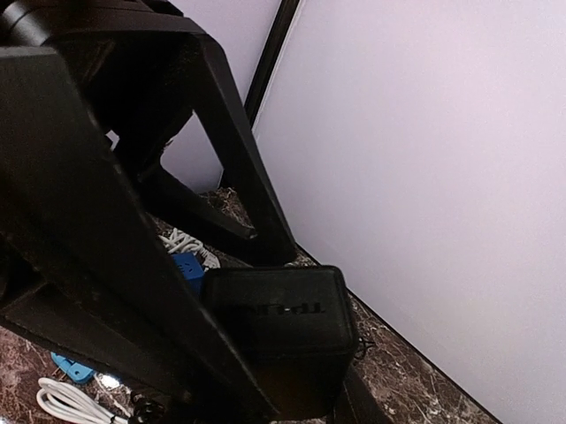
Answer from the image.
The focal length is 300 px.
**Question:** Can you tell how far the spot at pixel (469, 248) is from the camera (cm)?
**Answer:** 48.7 cm, roughly.

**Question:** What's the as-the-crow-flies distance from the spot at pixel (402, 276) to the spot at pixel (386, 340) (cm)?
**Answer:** About 13.8 cm, straight-line.

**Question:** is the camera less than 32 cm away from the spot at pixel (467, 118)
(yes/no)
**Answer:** no

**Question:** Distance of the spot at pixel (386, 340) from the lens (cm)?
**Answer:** Approximately 56.2 cm.

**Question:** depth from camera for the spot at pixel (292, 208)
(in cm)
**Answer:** Roughly 75.2 cm from the viewpoint.

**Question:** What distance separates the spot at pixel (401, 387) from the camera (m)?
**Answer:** 0.470 m, roughly.

